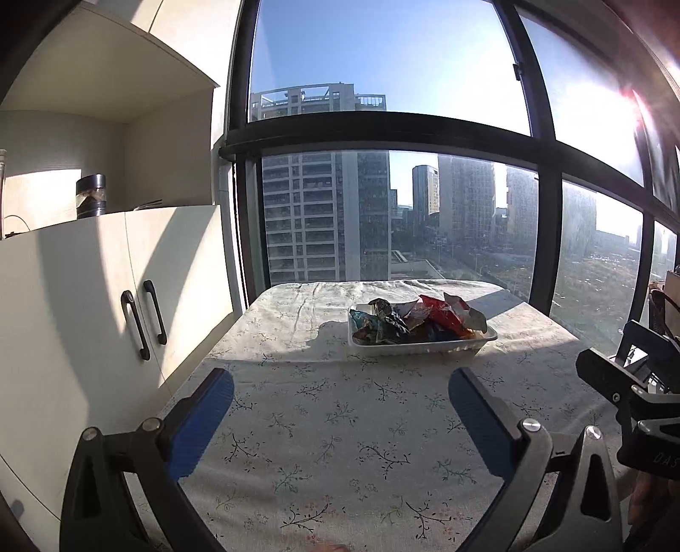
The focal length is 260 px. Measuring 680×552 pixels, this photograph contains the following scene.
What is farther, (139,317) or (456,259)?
(456,259)

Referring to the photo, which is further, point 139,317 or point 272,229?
point 272,229

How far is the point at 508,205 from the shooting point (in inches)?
31.37

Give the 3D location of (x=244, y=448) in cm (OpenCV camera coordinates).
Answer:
(-11.0, 17.6, 24.8)

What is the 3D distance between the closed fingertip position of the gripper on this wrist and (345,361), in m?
0.304

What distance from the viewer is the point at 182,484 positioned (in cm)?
18.2

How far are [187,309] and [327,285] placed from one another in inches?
17.40

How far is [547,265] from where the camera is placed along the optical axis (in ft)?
2.567

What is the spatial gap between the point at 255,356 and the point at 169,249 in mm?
293

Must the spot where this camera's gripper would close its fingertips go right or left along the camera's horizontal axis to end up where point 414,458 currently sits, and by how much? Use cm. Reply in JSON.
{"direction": "right", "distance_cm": 7.9}

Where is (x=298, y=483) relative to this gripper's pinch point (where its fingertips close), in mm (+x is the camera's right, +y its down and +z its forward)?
(-41, 152, 78)

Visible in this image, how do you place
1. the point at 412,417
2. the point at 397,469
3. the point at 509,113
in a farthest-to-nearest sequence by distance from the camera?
the point at 509,113
the point at 412,417
the point at 397,469

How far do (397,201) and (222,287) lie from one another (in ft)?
2.036

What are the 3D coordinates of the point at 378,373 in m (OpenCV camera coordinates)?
(0.058, 0.121, 0.392)

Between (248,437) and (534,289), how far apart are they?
1103 millimetres

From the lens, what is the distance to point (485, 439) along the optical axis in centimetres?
7.0

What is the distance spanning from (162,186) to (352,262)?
69.8 centimetres

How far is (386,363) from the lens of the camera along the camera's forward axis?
41.6 centimetres

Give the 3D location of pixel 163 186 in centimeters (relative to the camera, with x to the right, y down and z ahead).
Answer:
(-55.9, -34.4, 63.4)

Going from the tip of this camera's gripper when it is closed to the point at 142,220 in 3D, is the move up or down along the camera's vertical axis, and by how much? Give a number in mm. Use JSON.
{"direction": "up", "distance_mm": 172}

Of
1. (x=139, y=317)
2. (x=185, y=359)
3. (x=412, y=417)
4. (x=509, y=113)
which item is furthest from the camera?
(x=509, y=113)

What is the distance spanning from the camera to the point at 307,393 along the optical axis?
1.149 feet

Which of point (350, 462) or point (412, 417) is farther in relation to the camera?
point (412, 417)

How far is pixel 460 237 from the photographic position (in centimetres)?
85.1

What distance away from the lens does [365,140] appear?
674 millimetres

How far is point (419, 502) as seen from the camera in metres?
0.178

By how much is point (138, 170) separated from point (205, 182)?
30.3 cm
